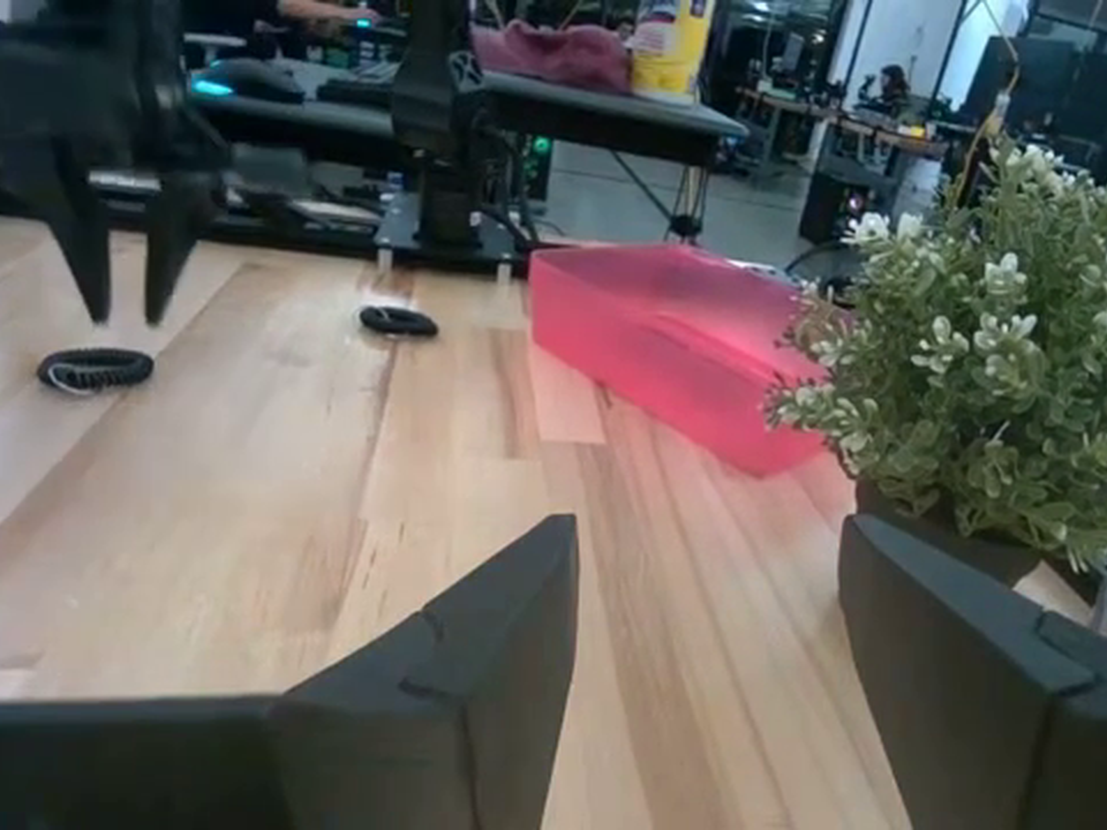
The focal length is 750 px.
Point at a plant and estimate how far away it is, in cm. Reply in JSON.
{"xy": [1050, 390], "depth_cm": 23.3}
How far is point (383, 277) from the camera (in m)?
0.653
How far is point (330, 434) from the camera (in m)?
0.417
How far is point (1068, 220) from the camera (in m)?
0.258
